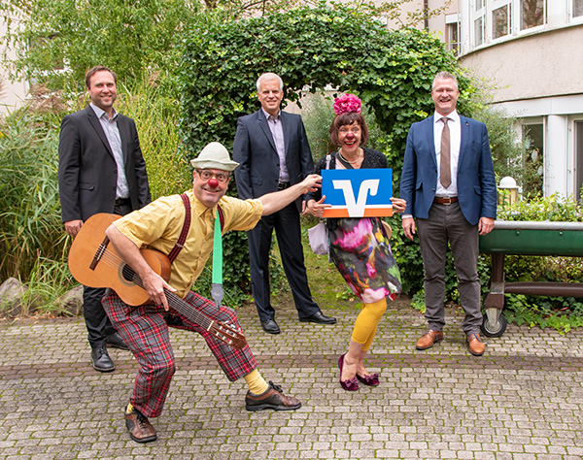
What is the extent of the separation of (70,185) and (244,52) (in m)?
2.31

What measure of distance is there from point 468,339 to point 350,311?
1458 millimetres

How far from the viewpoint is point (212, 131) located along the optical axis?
6.58 metres

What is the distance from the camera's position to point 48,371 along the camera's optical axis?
5.27m

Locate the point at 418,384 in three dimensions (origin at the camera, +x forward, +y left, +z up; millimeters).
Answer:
(4711, -927, -1133)

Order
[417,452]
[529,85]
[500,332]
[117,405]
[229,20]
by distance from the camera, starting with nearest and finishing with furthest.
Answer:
[417,452], [117,405], [500,332], [229,20], [529,85]

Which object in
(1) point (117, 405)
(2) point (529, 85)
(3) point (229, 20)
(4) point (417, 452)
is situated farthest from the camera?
(2) point (529, 85)

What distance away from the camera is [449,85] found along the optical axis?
5.19 meters

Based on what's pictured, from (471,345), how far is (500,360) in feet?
0.88

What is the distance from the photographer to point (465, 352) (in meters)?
5.32

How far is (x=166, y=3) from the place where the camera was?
12.3 meters

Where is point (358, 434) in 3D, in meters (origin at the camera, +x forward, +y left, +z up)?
(4.00, -0.41, -1.27)

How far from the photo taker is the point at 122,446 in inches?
156

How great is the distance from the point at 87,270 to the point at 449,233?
292cm

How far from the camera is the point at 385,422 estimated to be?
163 inches

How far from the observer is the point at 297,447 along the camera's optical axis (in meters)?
3.86

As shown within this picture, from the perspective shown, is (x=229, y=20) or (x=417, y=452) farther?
(x=229, y=20)

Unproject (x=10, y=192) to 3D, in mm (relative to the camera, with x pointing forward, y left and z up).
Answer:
(7113, 3105, 413)

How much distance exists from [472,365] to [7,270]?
16.7 ft

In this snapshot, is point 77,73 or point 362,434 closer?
point 362,434

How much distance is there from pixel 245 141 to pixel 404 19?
13096 millimetres

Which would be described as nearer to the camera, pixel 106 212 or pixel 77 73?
pixel 106 212

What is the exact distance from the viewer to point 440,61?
629 centimetres
